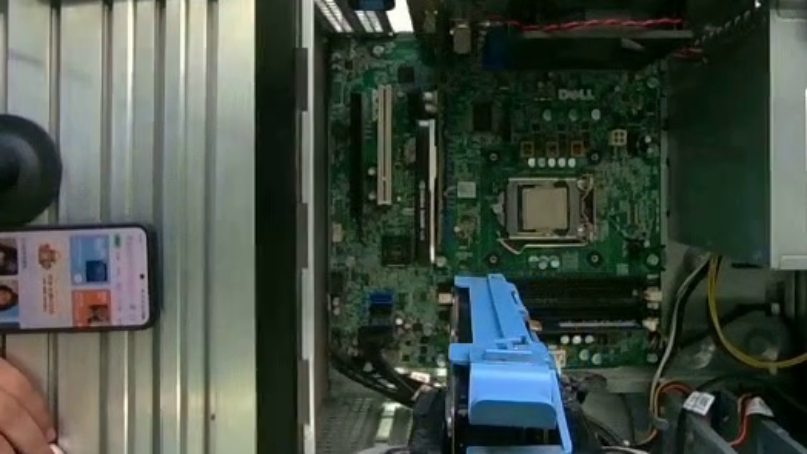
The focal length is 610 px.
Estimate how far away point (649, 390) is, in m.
0.46
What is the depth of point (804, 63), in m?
0.31
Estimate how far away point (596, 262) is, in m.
0.45
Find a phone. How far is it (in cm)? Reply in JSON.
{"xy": [39, 279], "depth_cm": 44.5}
